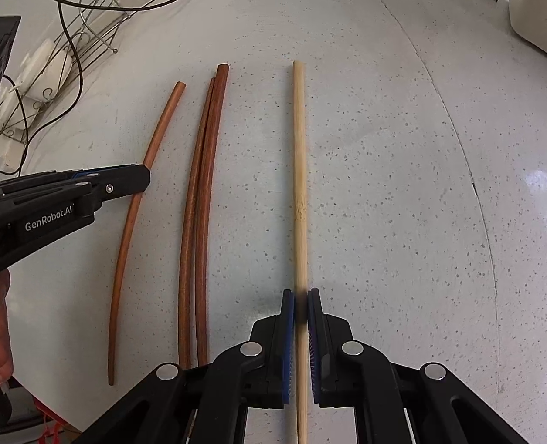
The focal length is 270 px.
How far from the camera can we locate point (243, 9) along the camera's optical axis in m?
0.188

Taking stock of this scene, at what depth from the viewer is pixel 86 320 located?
0.188 metres

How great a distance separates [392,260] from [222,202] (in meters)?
0.099

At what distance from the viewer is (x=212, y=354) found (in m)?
0.143

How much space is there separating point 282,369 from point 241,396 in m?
0.015

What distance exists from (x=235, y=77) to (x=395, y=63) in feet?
0.357

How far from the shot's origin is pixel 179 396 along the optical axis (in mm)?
61

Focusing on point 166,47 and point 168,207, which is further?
point 166,47

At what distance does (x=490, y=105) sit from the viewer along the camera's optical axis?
0.365 feet

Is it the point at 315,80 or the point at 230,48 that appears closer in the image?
the point at 315,80

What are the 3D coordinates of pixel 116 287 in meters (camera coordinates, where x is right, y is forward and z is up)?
(-0.120, 0.174, -0.048)

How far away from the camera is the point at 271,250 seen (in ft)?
0.463

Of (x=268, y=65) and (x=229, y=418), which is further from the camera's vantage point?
(x=268, y=65)

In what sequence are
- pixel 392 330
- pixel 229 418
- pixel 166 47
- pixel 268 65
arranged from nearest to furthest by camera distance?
pixel 229 418 → pixel 392 330 → pixel 268 65 → pixel 166 47

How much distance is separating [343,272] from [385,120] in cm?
8.6

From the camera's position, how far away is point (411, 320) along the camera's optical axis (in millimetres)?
112

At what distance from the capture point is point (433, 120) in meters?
0.123

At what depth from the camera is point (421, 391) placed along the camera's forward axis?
0.057m

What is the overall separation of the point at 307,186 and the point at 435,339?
0.342 feet

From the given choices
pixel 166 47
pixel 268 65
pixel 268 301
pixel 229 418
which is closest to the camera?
pixel 229 418

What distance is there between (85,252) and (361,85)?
254mm

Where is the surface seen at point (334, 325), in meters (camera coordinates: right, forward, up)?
(0.022, 0.092, -0.038)

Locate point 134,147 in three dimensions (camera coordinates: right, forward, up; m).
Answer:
(-0.114, 0.193, 0.061)
